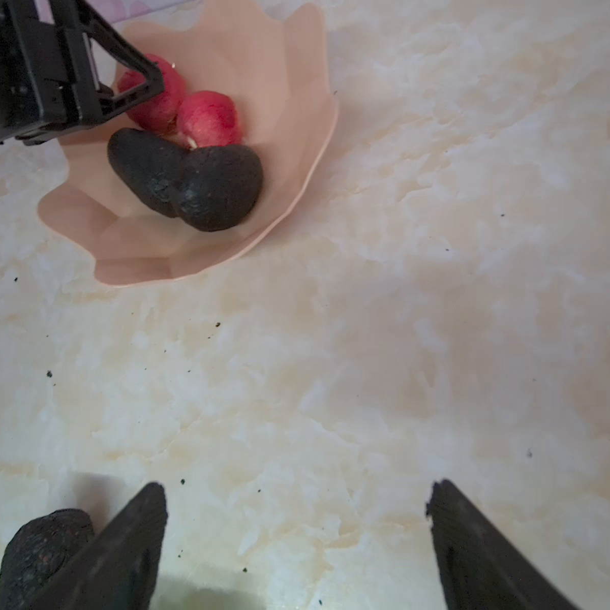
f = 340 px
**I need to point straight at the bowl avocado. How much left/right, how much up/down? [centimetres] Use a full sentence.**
In its own frame, the gripper should go toward the bowl avocado by 11.1 centimeters left and 5.6 centimeters up.

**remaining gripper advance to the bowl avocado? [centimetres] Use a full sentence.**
The gripper's remaining advance to be level with the bowl avocado is 22.3 centimeters.

